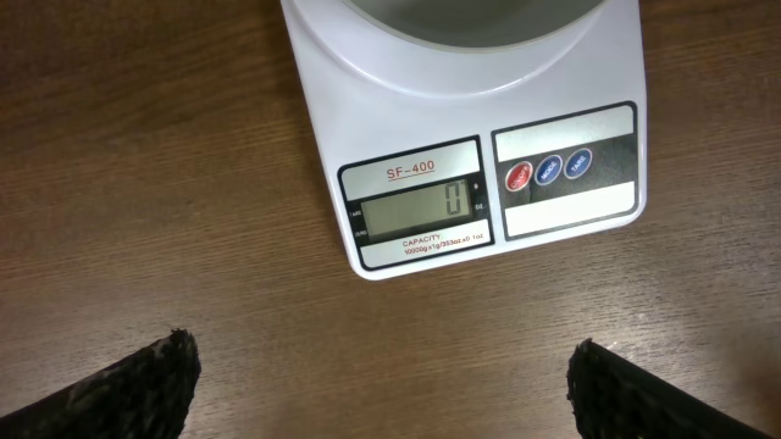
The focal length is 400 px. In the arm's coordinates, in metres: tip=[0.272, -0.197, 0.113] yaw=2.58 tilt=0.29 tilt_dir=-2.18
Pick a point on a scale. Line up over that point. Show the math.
Scale: at (476, 95)
Going straight down, the gripper lands at: (387, 252)
Gap right in the image ≈ 0.039 m
Gap up in the image ≈ 0.075 m
Image right, in the arm's axes = (cos(yaw), sin(yaw)) = (cos(2.58), sin(2.58)) = (-0.846, 0.533)
Image up, in the arm's axes = (-sin(yaw), cos(yaw)) = (-0.533, -0.846)
Move = gap right × image right + gap up × image up = 0.039 × (-0.846, 0.533) + 0.075 × (-0.533, -0.846) = (-0.073, -0.043) m
Target = tip + move = (0.272, -0.197) + (-0.073, -0.043) = (0.199, -0.240) m
Length of the move = √((-0.073)² + (-0.043)²) = 0.085 m
Lined up already (within 0.02 m)? 0.085 ≥ 0.02, so no
